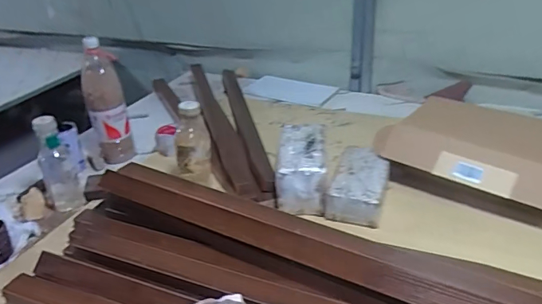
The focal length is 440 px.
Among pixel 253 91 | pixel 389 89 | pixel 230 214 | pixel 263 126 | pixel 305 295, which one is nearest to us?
pixel 305 295

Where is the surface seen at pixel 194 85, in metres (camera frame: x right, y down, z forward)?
(-0.256, -0.224, 1.494)

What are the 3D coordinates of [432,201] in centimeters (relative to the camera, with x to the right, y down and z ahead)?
(33.3, 10.3, 91.5)

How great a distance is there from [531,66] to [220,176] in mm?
998

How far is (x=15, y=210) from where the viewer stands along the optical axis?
94.5 centimetres

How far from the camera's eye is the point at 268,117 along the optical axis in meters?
1.24

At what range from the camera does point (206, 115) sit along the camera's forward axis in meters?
1.29

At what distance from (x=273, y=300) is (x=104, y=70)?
2.372 feet

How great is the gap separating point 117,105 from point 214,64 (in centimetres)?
60.1

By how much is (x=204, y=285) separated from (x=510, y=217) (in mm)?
596

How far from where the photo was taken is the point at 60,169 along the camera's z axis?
2.994 ft

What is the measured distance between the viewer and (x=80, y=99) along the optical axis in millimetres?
1819

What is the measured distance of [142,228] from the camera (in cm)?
77.9

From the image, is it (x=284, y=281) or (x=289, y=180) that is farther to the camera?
(x=289, y=180)

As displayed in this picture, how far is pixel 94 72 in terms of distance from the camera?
1.05 m

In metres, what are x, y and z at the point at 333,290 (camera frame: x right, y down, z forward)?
(0.088, 0.195, 0.625)

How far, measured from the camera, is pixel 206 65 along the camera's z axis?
162.1cm

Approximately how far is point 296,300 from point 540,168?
51.0 cm

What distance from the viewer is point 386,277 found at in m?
0.59

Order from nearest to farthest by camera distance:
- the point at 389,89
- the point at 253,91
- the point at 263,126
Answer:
the point at 263,126, the point at 389,89, the point at 253,91

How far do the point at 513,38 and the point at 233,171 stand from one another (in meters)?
0.94

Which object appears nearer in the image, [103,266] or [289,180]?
[103,266]

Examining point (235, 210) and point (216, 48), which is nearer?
point (235, 210)
